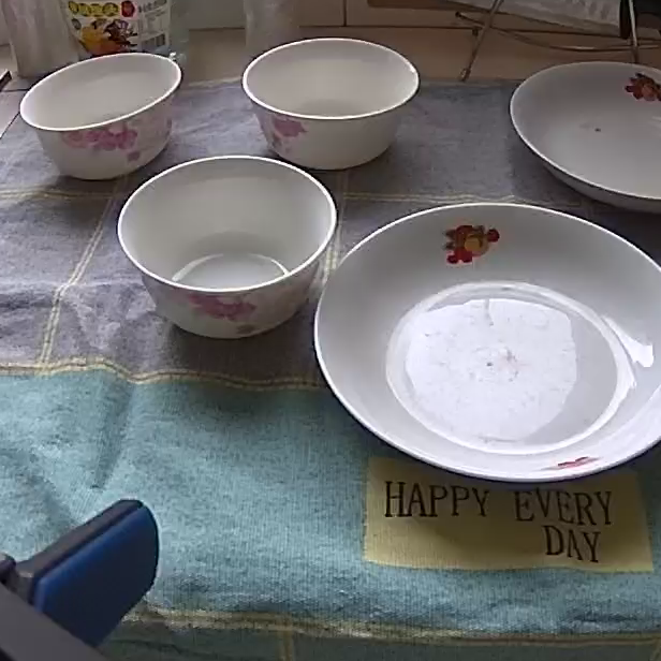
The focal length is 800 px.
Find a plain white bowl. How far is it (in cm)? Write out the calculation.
Location: (229, 240)
Edges: (121, 247), (327, 247)
Size in pixels = 327 - 121 = 206 px
Physical size ~ 10.4 cm
Depth = focal length * physical size / size in pixels = 800 * 10.4 / 206 = 40.4 cm
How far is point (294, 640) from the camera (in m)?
0.288
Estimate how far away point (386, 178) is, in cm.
51.0
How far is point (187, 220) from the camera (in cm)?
42.0
